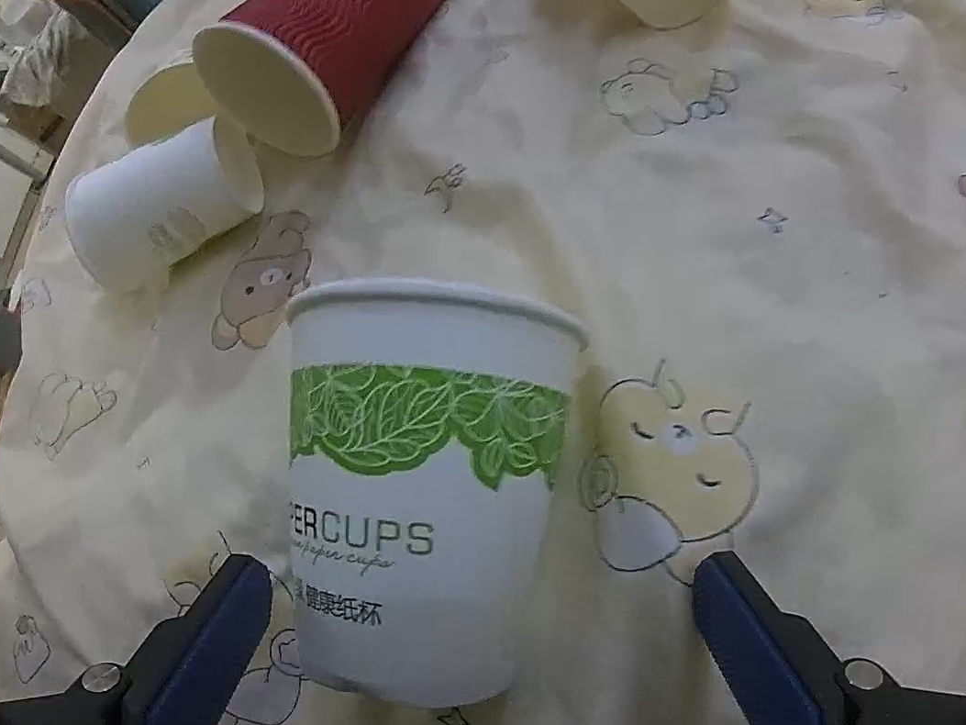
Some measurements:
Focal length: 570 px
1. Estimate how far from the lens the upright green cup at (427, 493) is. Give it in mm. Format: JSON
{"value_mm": 101}
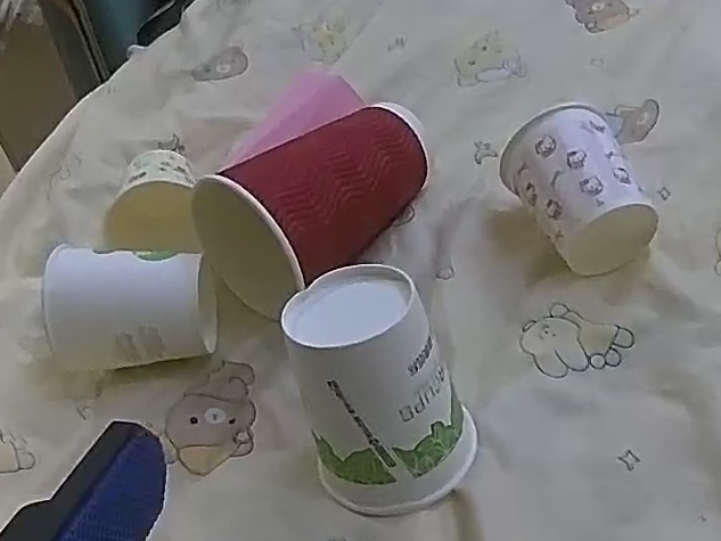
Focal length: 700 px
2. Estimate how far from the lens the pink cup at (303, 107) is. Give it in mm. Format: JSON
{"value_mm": 424}
